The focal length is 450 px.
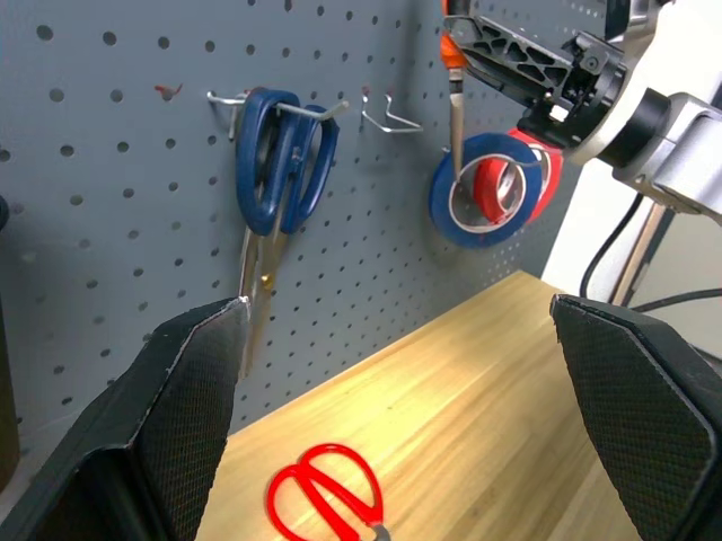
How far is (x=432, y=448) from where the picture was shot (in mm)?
405

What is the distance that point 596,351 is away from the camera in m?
0.085

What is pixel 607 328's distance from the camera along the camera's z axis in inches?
3.21

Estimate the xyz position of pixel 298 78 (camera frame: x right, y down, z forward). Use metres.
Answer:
(-0.040, -0.129, 0.291)

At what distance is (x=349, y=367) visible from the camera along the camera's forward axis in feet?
1.609

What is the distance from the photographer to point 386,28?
32.3 centimetres

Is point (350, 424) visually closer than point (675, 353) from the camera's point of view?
No

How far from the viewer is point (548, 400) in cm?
47.7

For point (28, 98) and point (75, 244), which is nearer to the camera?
point (28, 98)

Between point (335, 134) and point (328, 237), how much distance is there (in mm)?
105

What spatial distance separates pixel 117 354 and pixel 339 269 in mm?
193

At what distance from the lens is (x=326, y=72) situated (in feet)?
0.997

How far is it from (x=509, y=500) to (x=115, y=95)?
40.4 cm

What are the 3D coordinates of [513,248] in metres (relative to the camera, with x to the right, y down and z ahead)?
(0.239, -0.039, 0.687)

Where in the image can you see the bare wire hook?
(388, 114)

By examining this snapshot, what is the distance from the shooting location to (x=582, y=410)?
0.298 feet

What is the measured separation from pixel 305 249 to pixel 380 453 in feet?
0.630

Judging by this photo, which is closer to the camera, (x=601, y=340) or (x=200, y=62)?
(x=601, y=340)
